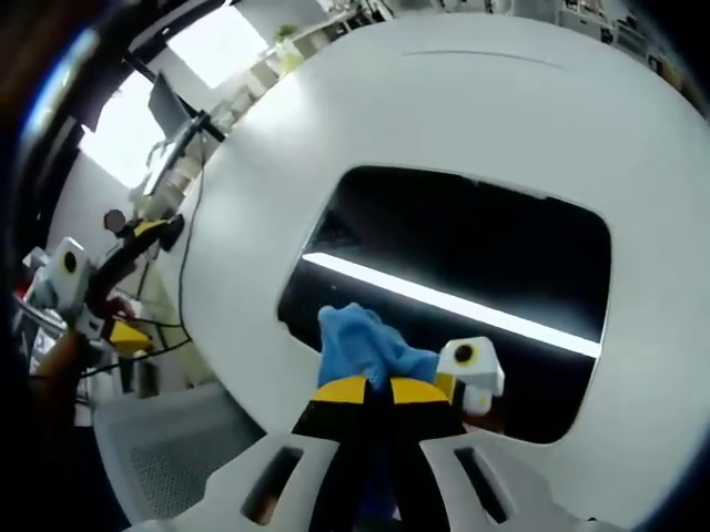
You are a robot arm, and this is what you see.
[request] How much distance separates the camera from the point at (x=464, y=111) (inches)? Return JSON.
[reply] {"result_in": 7.4}
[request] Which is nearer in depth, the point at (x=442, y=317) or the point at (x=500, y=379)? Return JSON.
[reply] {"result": "point at (x=500, y=379)"}
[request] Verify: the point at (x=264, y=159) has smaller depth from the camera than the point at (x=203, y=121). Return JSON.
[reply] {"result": true}
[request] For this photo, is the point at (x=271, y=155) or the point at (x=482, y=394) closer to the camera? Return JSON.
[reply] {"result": "point at (x=482, y=394)"}
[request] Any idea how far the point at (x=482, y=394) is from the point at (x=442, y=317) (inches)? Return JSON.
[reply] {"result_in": 2.0}
